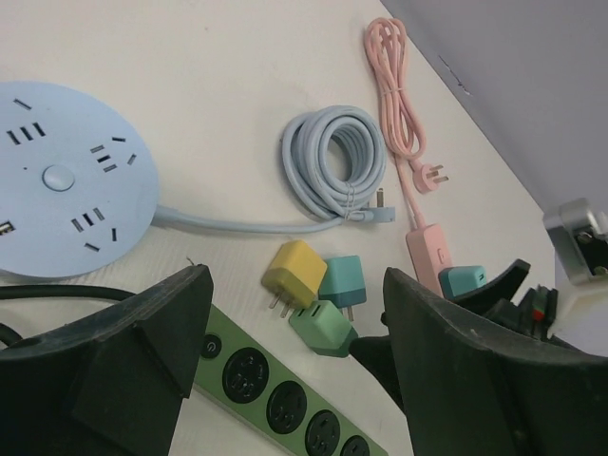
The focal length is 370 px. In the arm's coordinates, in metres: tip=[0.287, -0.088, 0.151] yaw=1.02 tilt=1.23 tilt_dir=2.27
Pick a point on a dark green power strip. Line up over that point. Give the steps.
Dark green power strip: pixel (239, 374)
Where the gripper would land: (165, 288)
Offset right in the picture ≈ 0.044 m
Offset up in the picture ≈ -0.056 m
Picture right, in the arm's axes = (cos(yaw), sin(yaw)) = (cos(1.02), sin(1.02)) = (0.523, 0.852)
Picture up, in the arm's axes = (-sin(yaw), cos(yaw)) = (-0.852, 0.523)
Move = offset right * picture right + offset up * picture up = 0.044 * (0.523, 0.852) + (-0.056) * (-0.852, 0.523) = (0.071, 0.008) m
Target = tip + move = (0.287, -0.088) + (0.071, 0.008) = (0.358, -0.080) m
Distance to move = sqrt(0.071^2 + 0.008^2) = 0.071 m
Lined up to begin with (within 0.02 m)? 0.071 >= 0.02, so no
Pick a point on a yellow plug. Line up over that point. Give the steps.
Yellow plug: pixel (294, 275)
Where the gripper would land: (165, 288)
Offset right in the picture ≈ 0.093 m
Offset up in the picture ≈ 0.015 m
Picture right, in the arm's axes = (cos(yaw), sin(yaw)) = (cos(1.02), sin(1.02)) = (0.523, 0.852)
Picture up, in the arm's axes = (-sin(yaw), cos(yaw)) = (-0.852, 0.523)
Move = offset right * picture right + offset up * picture up = 0.093 * (0.523, 0.852) + 0.015 * (-0.852, 0.523) = (0.036, 0.087) m
Target = tip + move = (0.287, -0.088) + (0.036, 0.087) = (0.323, -0.001) m
Distance to move = sqrt(0.036^2 + 0.087^2) = 0.094 m
Lined up to begin with (within 0.02 m)? 0.094 >= 0.02, so no
